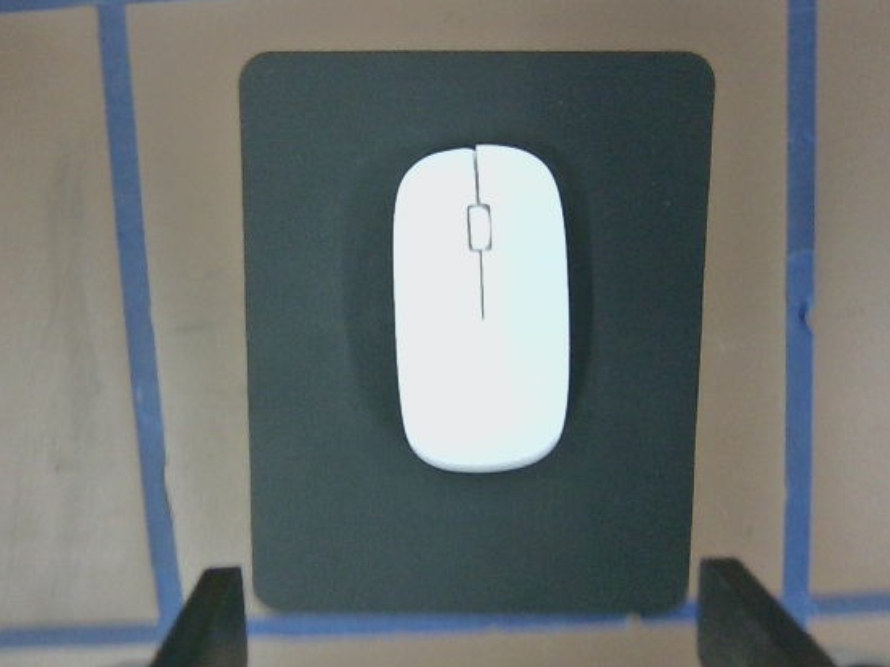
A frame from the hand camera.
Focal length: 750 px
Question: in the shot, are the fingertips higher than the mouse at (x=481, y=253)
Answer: no

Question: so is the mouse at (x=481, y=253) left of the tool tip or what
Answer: no

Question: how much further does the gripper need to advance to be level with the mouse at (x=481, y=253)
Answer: 97 mm

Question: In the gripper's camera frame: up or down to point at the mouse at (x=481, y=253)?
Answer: up

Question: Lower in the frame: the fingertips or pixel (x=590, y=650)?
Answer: pixel (x=590, y=650)

